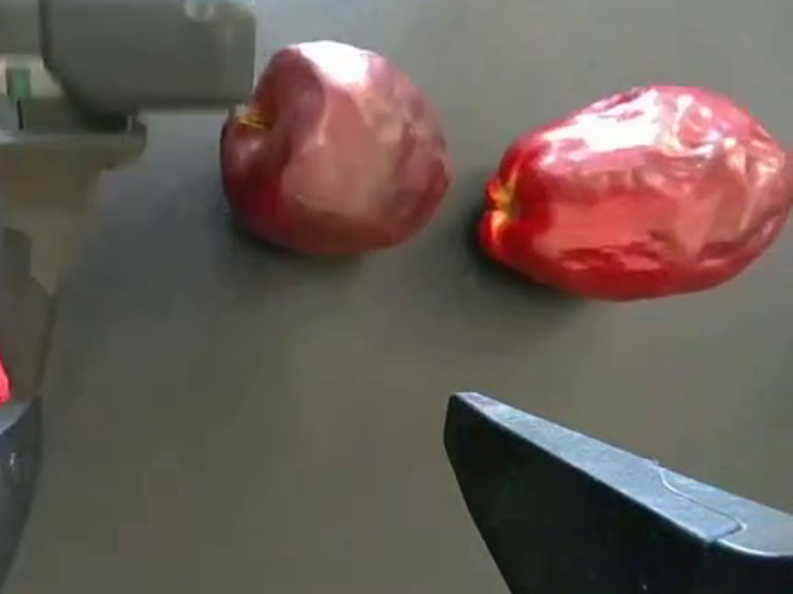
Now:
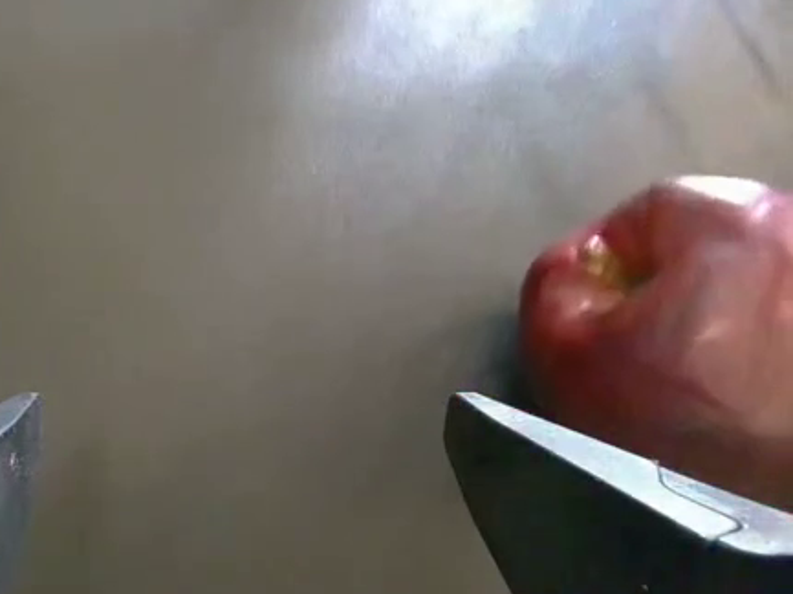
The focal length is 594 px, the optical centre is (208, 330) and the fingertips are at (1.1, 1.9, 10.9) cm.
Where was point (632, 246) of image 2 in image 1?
[268, 101]
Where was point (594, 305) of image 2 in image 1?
[250, 149]
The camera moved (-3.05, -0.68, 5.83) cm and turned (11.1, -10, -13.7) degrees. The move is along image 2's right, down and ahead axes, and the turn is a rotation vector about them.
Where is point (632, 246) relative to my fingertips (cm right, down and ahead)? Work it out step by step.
Same point in image 1: (268, 101)
Lens distortion: small
With the camera's turn undone = (268, 101) rotated by (-11.1, 10, 13.7) degrees = (408, 251)
Parallax in x = 408 - 632 = -224 px
Pixels from centre = 408 - 208 = 200 px
Depth = (focal length * move right - pixels from centre * move ahead) / parallax = (594 * (-3.05) - 200 * 5.83) / (-224) = (-1811.7 - 1166) / (-224) = -2977.7 / (-224) = 13.3 cm
Right of the camera = (x - centre x) * depth / focal length = (632 - 208) * 13.3 / 594 = 9.5 cm
Down from the camera = (y - centre y) * depth / focal length = (246 - 330) * 13.3 / 594 = -1.9 cm
From the fingertips = (right, down, depth) - fingertips = (9.5, -1.9, 13.3) - (1.1, 1.9, 10.9) = (8.4, -3.8, 2.4) cm
Would closing now pinch that exact spot? no
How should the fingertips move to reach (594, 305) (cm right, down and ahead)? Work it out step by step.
Same point in image 1: (250, 149)
Lens distortion: small
With the camera's turn undone = (250, 149) rotated by (-11.1, 10, 13.7) degrees = (381, 292)
Parallax in x = 381 - 594 = -213 px
Pixels from centre = 381 - 208 = 173 px
Depth = (focal length * move right - pixels from centre * move ahead) / parallax = (594 * (-3.05) - 173 * 5.83) / (-213) = (-1811.7 - 1008.59) / (-213) = -2820.29 / (-213) = 13.2 cm
Right of the camera = (x - centre x) * depth / focal length = (594 - 208) * 13.2 / 594 = 8.6 cm
Down from the camera = (y - centre y) * depth / focal length = (305 - 330) * 13.2 / 594 = -0.6 cm
From the fingertips = (right, down, depth) - fingertips = (8.6, -0.6, 13.2) - (1.1, 1.9, 10.9) = (7.5, -2.5, 2.3) cm
Would closing now pinch that exact spot? no
